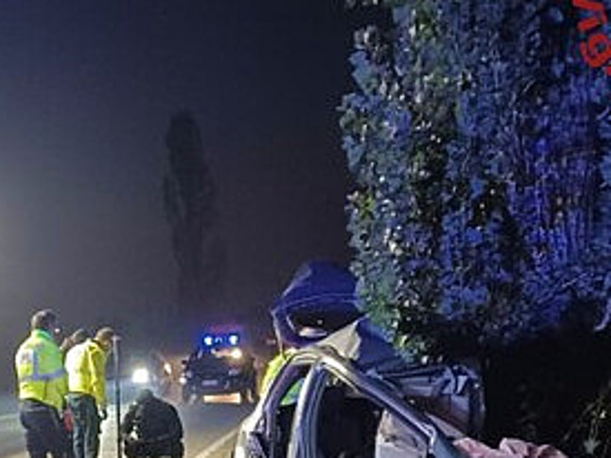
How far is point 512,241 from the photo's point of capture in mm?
6318

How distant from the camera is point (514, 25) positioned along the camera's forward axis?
6137 mm

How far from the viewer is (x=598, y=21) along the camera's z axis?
6015 millimetres

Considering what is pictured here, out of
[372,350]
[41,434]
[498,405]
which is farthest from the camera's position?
[41,434]

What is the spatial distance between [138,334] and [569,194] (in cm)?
4973

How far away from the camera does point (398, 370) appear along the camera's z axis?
17.9 ft

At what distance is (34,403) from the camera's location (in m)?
9.66

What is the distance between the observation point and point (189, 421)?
20.9m

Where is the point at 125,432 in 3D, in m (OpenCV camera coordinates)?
(-1.83, 2.08, 11.80)

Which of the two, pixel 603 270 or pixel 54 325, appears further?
pixel 54 325

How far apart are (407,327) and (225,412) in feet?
55.8

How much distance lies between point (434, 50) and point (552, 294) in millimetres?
1403

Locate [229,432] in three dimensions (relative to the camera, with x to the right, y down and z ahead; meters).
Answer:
(-1.19, 3.22, 18.52)

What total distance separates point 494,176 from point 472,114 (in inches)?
13.6

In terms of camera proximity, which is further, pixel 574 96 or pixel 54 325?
pixel 54 325

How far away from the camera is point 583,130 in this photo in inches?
241

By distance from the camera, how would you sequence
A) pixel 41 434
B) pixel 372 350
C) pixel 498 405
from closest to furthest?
pixel 498 405 < pixel 372 350 < pixel 41 434

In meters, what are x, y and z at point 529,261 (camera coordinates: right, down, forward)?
(1.13, 0.17, 6.27)

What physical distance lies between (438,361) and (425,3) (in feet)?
6.25

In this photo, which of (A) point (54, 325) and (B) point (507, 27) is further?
(A) point (54, 325)

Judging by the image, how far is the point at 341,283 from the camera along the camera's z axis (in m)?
8.76

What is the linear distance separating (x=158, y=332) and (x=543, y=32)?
165ft

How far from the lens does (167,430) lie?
11.6 metres
